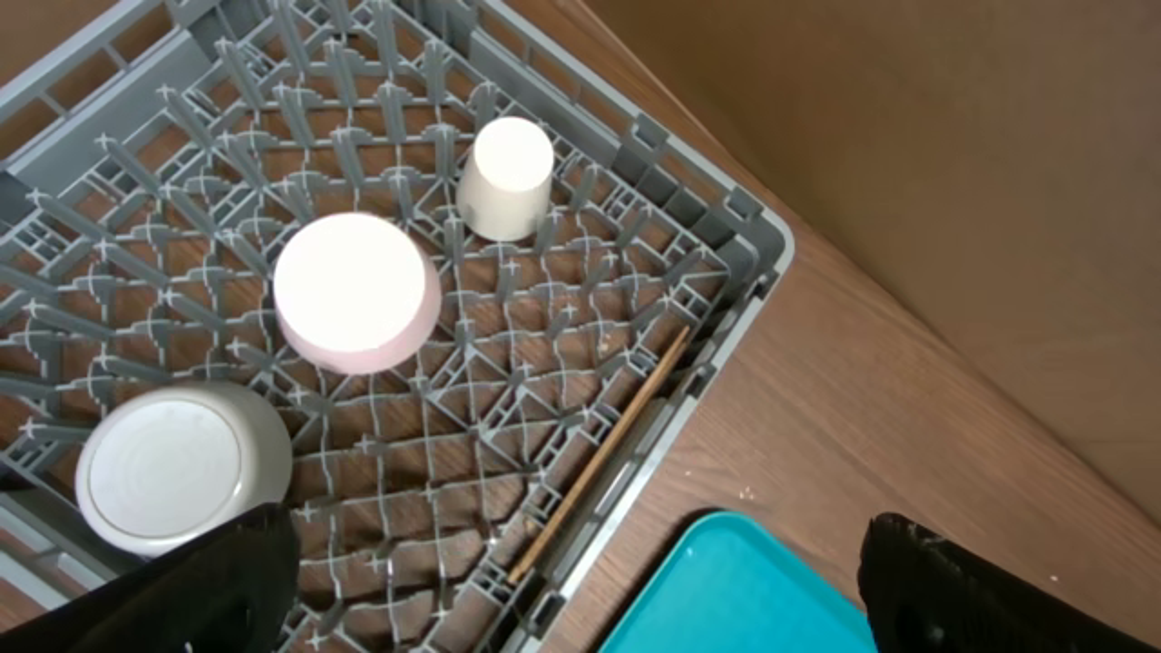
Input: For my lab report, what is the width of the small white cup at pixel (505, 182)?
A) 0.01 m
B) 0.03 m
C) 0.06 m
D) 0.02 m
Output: C) 0.06 m
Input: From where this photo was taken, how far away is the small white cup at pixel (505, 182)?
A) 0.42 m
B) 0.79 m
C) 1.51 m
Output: A) 0.42 m
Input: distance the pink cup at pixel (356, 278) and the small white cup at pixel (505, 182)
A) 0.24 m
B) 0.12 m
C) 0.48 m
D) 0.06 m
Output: B) 0.12 m
